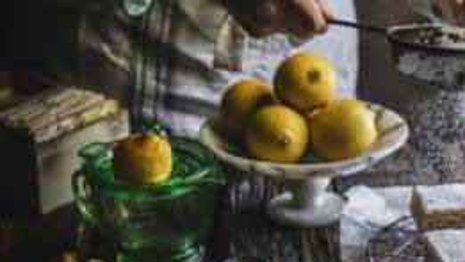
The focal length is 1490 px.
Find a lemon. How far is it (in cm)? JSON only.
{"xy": [342, 131], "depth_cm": 144.5}
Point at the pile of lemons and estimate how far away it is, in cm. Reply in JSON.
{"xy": [296, 114], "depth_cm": 146.9}
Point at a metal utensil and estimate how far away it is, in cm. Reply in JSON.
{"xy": [440, 52], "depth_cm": 135.8}
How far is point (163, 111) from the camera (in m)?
1.725
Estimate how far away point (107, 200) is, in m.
1.371
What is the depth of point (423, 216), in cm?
141.5
